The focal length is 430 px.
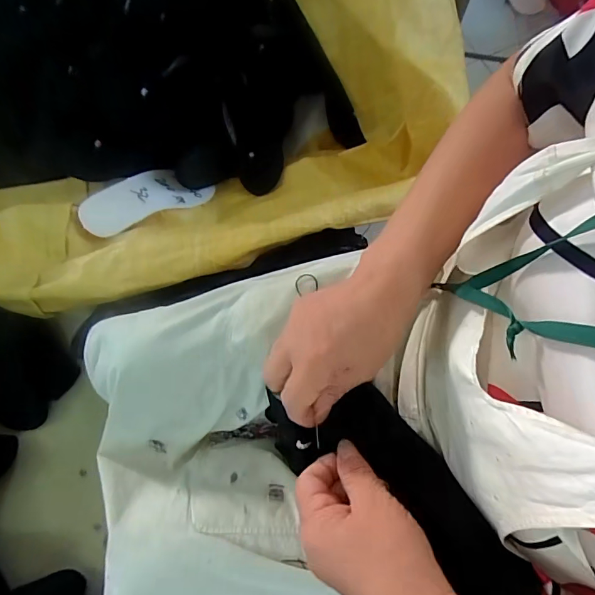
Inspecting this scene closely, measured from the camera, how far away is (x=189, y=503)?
388 mm

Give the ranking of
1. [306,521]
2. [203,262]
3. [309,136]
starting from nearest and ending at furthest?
[306,521], [203,262], [309,136]

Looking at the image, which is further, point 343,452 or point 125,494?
point 125,494

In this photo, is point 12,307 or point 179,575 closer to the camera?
point 179,575

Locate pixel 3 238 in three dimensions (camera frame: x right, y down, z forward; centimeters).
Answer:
(-48.6, -9.7, 71.2)

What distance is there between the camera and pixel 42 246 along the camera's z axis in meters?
0.742

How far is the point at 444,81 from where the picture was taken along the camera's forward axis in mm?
727

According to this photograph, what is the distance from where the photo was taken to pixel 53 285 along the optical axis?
0.645 metres

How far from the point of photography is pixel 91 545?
75.3 cm

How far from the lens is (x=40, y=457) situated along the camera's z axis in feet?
2.684

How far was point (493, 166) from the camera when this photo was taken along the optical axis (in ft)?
1.063

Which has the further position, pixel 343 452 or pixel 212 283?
pixel 212 283

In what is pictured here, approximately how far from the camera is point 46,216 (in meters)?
0.743

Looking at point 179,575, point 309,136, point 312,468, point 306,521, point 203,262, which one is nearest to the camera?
point 306,521

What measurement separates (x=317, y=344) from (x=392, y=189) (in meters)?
0.472

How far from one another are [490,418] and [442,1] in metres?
0.661

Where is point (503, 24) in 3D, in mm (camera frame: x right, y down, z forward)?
(549, -730, 1149)

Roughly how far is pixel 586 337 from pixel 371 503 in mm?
161

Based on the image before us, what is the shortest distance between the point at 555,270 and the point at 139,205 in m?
0.726

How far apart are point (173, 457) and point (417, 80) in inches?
24.38

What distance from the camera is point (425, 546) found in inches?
9.91

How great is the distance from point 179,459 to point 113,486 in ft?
0.217

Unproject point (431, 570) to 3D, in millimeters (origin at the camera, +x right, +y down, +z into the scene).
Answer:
(75, 154, 242)
